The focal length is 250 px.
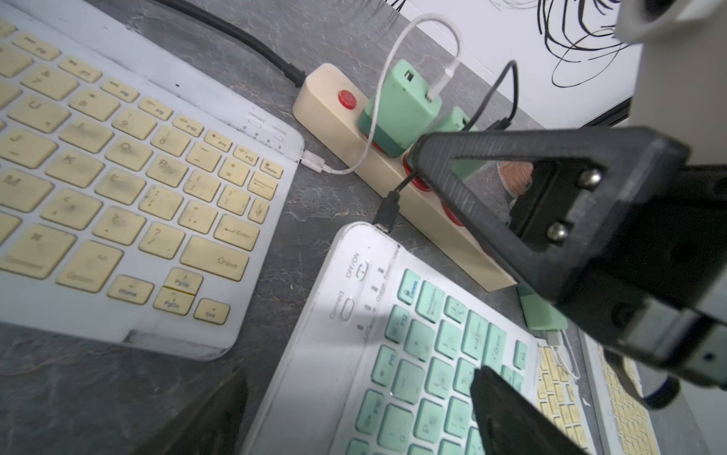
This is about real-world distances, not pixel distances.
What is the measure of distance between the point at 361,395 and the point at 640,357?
0.296 feet

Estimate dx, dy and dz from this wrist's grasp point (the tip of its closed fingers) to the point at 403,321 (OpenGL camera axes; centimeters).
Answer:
(1.8, 1.4, -1.5)

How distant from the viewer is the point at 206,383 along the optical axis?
115mm

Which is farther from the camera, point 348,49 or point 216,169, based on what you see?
point 348,49

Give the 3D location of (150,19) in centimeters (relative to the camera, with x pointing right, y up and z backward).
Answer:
(-13.7, 12.8, -16.5)

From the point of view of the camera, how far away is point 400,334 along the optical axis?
10.8 cm

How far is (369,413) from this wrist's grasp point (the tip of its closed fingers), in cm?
1.5

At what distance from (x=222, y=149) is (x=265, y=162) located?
0.025 m

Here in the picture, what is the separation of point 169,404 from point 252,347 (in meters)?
0.036

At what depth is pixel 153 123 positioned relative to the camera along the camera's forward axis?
0.138 m

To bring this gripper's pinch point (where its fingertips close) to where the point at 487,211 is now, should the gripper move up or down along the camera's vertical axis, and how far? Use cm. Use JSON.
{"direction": "up", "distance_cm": 5.8}

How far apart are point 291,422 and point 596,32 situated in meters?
0.756

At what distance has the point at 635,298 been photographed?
7.7 cm

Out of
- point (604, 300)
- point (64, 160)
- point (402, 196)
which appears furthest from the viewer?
point (402, 196)

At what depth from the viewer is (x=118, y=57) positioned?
5.56 inches

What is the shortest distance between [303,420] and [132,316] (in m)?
0.085

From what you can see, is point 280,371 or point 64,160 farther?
point 64,160

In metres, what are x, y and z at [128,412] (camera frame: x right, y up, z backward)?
(-0.092, -0.067, -0.100)

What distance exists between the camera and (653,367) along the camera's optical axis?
0.078 metres

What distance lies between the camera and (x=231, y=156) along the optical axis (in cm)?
15.7

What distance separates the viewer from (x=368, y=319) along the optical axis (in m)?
0.103

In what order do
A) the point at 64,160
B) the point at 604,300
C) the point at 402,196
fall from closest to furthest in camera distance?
1. the point at 604,300
2. the point at 64,160
3. the point at 402,196

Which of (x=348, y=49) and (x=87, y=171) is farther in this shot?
(x=348, y=49)

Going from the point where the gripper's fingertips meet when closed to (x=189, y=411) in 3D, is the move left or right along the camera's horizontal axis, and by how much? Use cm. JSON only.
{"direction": "left", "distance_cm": 4.8}

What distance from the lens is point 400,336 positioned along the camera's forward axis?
4.26 inches

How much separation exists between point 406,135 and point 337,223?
0.076m

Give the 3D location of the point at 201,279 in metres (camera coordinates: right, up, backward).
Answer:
(-0.079, -0.023, -0.125)
